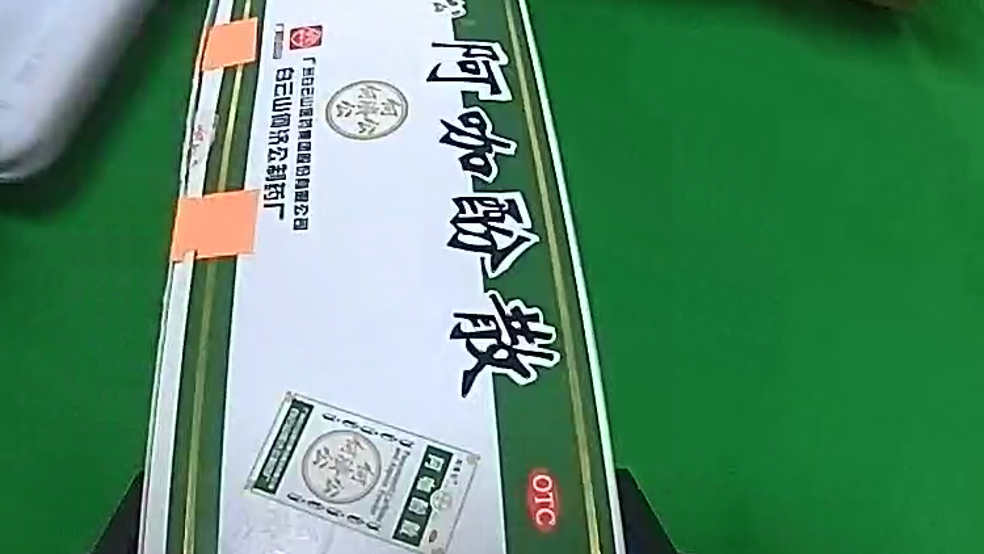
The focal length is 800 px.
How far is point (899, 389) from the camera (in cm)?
14.9
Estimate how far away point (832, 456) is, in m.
0.144
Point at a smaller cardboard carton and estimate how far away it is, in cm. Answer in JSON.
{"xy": [383, 510], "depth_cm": 9.7}
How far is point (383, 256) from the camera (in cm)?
11.7
